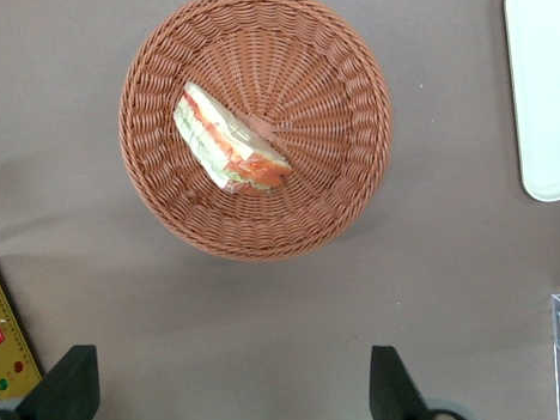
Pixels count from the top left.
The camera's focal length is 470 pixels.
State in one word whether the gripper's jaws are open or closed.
Open

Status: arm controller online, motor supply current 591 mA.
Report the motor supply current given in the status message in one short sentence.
The motor supply current is 591 mA.

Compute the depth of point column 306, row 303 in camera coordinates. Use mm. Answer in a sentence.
I'd say 610 mm.

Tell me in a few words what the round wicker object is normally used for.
Holding or serving items

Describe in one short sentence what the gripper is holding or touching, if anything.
The gripper isn't holding anything.

